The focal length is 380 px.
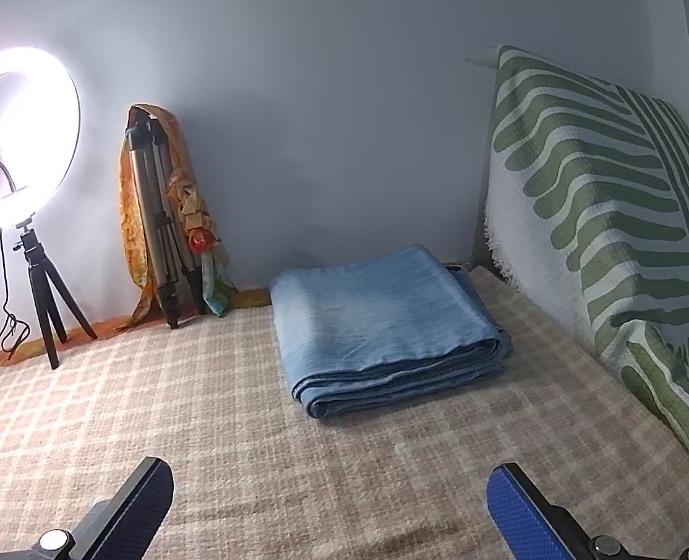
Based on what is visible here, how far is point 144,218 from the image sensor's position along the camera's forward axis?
48.9 centimetres

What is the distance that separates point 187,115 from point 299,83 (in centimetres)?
16.9

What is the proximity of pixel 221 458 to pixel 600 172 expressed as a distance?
0.566 meters

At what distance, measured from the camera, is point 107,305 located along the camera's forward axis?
0.591 m

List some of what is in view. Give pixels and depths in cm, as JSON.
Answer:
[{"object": "green-striped white throw", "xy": [633, 267], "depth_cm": 37.2}]

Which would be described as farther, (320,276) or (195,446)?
(320,276)

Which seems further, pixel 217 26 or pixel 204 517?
pixel 217 26

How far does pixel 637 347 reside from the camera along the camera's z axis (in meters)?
0.334

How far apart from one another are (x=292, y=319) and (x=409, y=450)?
0.228 m

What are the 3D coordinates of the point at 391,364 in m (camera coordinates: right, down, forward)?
(0.047, 0.084, 0.376)

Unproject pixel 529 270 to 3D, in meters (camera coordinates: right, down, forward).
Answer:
(0.267, -0.023, 0.512)

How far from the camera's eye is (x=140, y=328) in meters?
0.555

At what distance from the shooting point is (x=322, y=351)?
413 mm

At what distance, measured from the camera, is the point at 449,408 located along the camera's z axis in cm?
35.8

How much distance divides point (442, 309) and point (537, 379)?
14.2 cm

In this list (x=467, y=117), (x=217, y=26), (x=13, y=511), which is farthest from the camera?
(x=467, y=117)

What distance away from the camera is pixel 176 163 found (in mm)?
494

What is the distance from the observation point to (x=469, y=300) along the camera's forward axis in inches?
18.39
